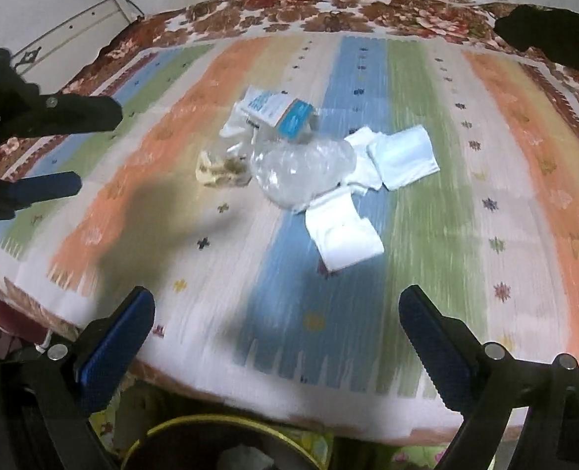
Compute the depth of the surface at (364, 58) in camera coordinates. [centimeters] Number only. 59.0
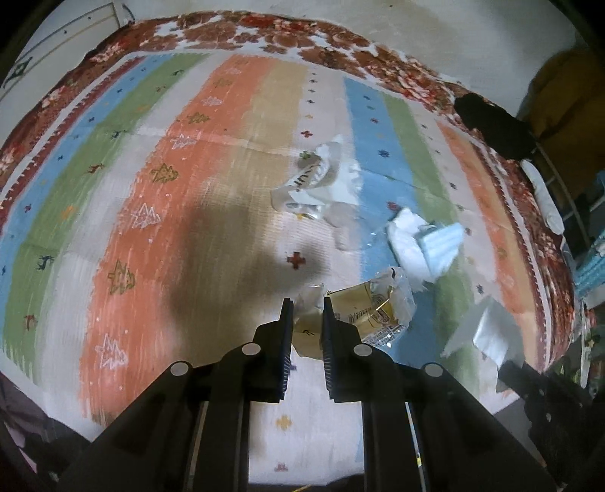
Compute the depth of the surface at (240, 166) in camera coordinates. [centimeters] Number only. 29.6
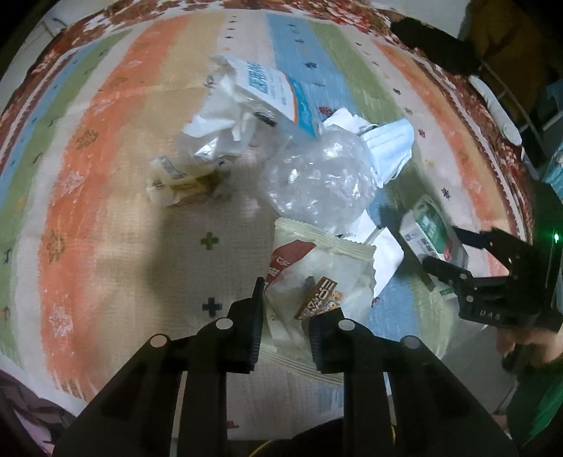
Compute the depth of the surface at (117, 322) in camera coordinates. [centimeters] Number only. 13.5
